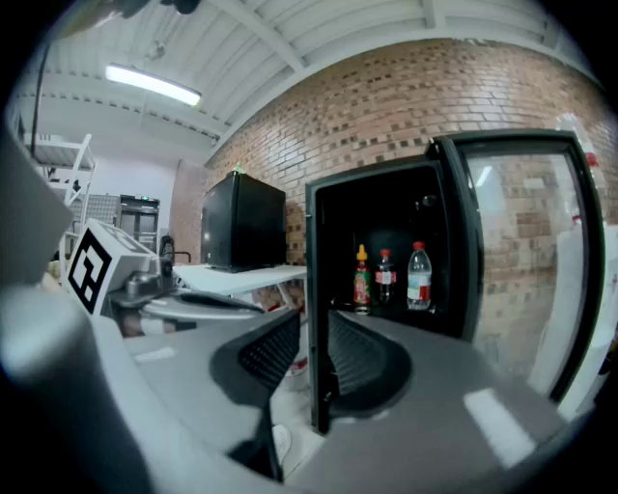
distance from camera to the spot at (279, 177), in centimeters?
104.9 cm or so.
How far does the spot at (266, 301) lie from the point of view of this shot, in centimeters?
That's 111.1 cm.
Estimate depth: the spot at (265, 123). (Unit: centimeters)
Looks like 123.1 cm.
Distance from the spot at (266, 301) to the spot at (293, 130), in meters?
About 1.399 m apart.
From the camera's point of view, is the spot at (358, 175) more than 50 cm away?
no
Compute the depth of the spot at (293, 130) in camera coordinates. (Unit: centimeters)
The depth is 99.5 cm.
